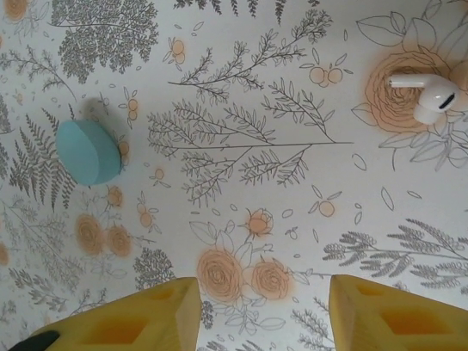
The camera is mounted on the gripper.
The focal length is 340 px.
Always grabbing the leftmost remaining item in view, which of the teal-blue pebble-like disc seen at column 88, row 152 or the stem seen at column 426, row 94 gets picked second?
A. the teal-blue pebble-like disc
B. the stem
Answer: B
To push the stem seen at column 426, row 94 off the nearer of the photo's left and right edges, which side of it do I poke, left or right?
A. right
B. left
Answer: B
Of the statements the teal-blue pebble-like disc seen at column 88, row 152 is nearer or the stem seen at column 426, row 94 is nearer, regarding closeness to the lens, which one holds?
A. the stem is nearer
B. the teal-blue pebble-like disc is nearer
Answer: A
Should the gripper head right in the camera's view if it wants to get sideways closer to the teal-blue pebble-like disc seen at column 88, row 152?
A. yes
B. no
Answer: B
